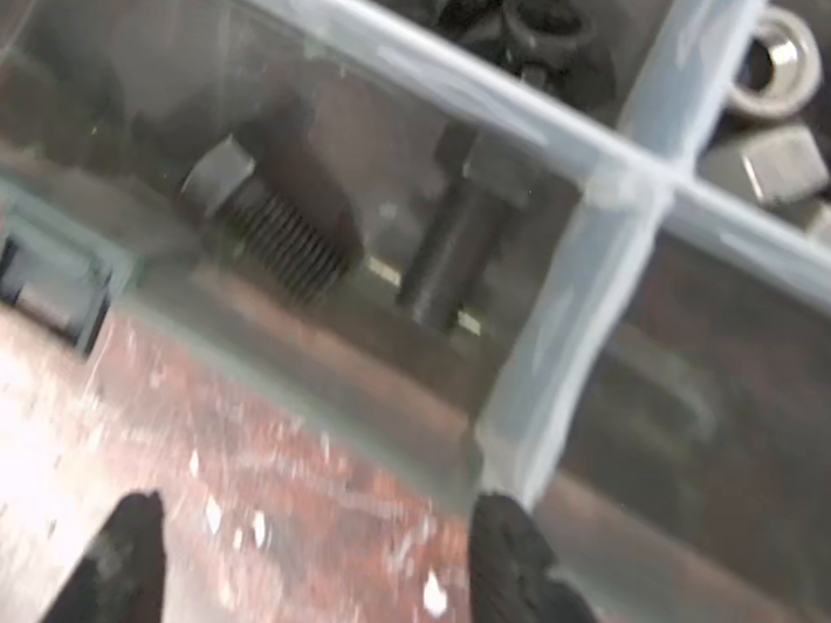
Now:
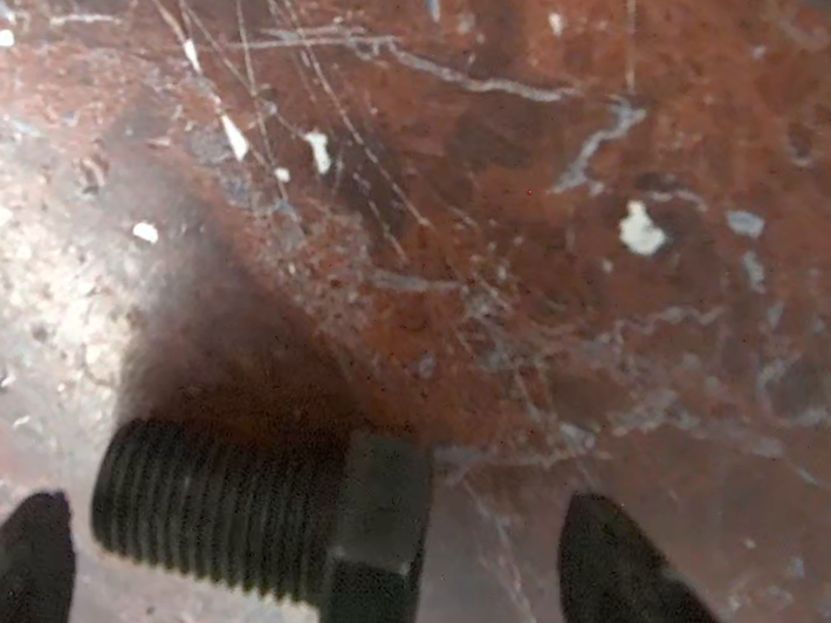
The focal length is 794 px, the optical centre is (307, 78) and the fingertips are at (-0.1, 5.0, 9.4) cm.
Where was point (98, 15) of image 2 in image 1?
[146, 437]
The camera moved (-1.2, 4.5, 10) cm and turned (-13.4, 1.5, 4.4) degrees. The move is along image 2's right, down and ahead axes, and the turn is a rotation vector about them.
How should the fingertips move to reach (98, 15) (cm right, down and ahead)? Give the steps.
Same point in image 1: (146, 437)
Lens distortion: small, but non-square pixels can throw off triangulation
Depth ~ 10.5 cm
Right of the camera = (x - centre x) * depth / focal length = (98 - 307) * 10.5 / 794 = -2.8 cm
Down from the camera = (y - centre y) * depth / focal length = (15 - 78) * 10.5 / 794 = -0.8 cm
Offset = (right, down, depth) - fingertips = (-2.8, -0.8, 10.5) - (-0.1, 5.0, 9.4) = (-2.7, -5.8, 1.1) cm
Would the fingertips close on that exact spot? no
